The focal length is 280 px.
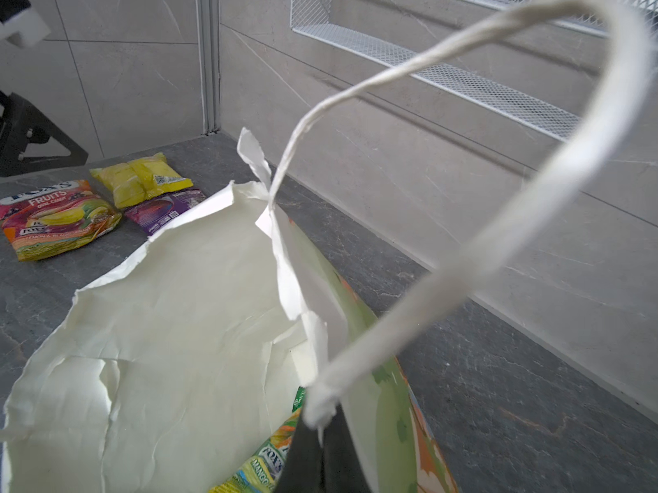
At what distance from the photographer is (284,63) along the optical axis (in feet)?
1.95

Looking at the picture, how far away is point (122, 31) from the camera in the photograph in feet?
1.79

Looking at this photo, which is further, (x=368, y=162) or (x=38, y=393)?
(x=368, y=162)

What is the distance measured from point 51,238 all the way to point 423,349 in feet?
1.82

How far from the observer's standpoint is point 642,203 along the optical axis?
0.37 meters

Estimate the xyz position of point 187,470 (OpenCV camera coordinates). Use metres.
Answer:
(-0.123, 0.181, 0.235)

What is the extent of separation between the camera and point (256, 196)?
0.15m

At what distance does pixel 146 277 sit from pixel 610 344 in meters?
0.65

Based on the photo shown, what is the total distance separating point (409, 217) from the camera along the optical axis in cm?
56.9

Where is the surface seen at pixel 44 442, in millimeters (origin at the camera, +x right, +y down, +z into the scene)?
(-204, 132, 192)

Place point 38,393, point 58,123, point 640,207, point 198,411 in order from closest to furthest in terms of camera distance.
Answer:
point 38,393 → point 198,411 → point 640,207 → point 58,123

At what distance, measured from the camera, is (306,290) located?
0.333 ft

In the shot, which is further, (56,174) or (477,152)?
(56,174)

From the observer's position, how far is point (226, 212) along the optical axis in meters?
0.16

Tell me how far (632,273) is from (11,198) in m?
0.92

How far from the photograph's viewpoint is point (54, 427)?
7.76 inches

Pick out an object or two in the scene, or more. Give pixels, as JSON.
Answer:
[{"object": "cord handle", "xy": [501, 214]}]

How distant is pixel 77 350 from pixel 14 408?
4.9 cm
